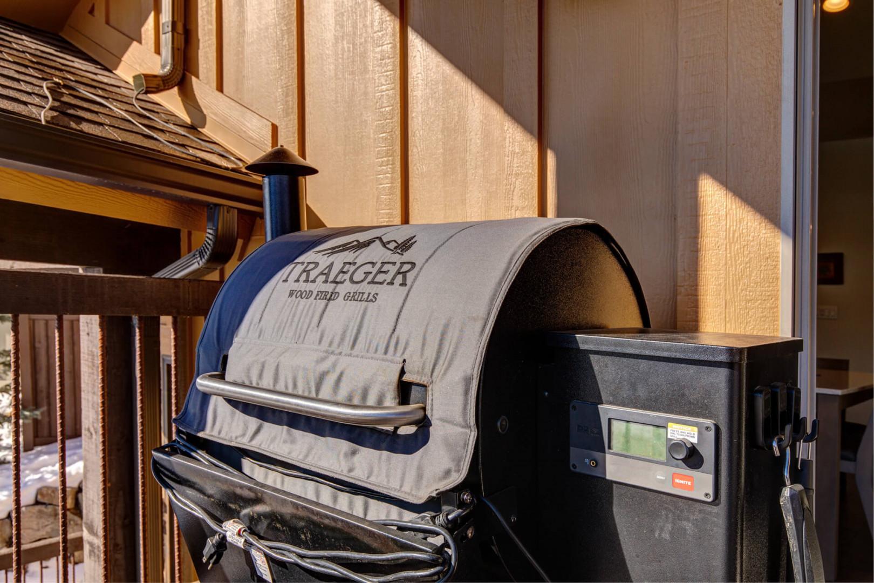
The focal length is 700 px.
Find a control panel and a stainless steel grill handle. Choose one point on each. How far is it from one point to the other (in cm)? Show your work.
Control panel: at (645, 448), depth ≈ 107.3 cm
Stainless steel grill handle: at (312, 404), depth ≈ 115.4 cm
Gap across the image ≈ 52.8 cm
Depth gap = 115.4 - 107.3 = 8.1 cm
Distance = √(gap across the image² + depth gap²) = √(52.8² + 8.1²) = 53.4 cm
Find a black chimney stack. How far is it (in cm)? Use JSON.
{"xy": [281, 190], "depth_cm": 183.7}
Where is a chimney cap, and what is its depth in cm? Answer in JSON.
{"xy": [281, 163], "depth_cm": 176.2}
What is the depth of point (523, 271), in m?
1.127
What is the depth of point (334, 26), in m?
2.159
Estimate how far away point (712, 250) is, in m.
1.499
